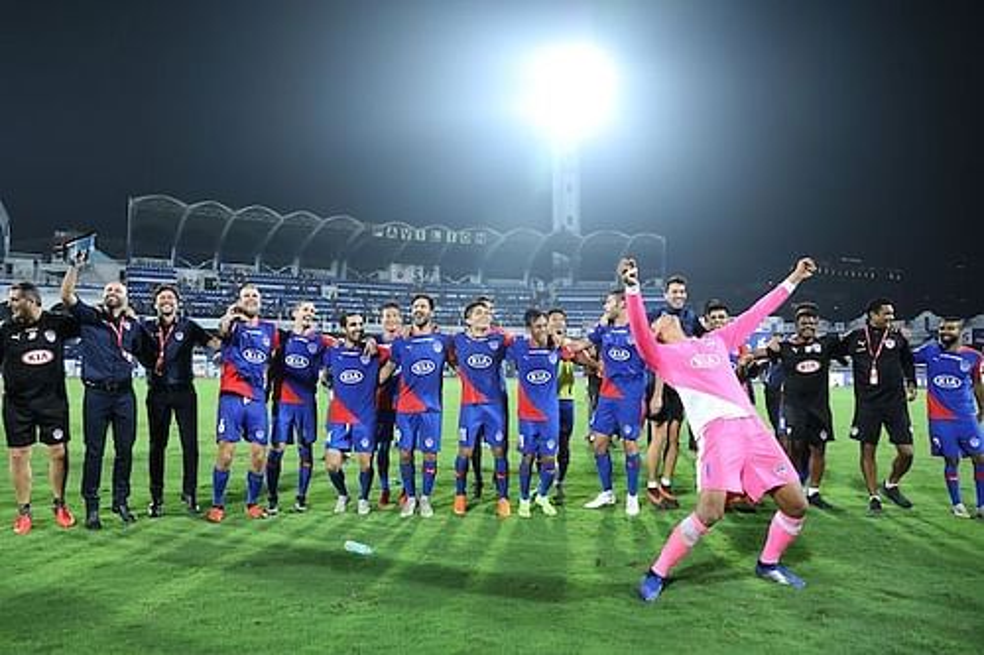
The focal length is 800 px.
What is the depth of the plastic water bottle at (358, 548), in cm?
637.1
